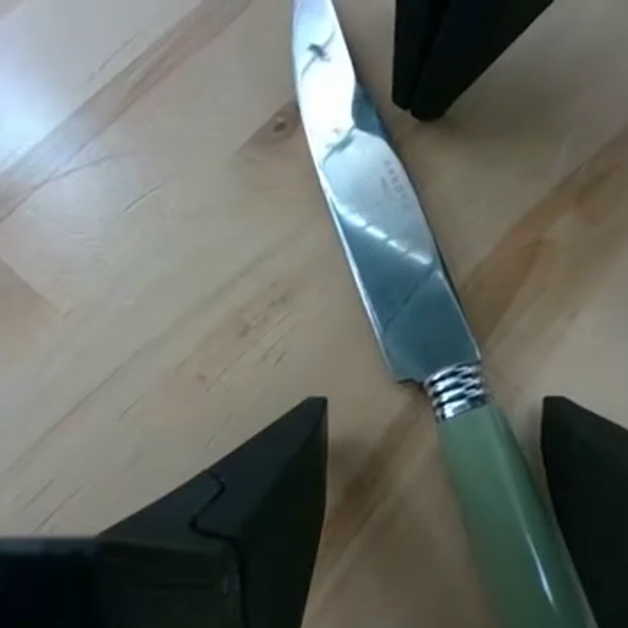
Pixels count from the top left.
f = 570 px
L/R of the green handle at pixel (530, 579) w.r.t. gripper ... right
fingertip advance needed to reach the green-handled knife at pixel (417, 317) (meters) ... 0.013
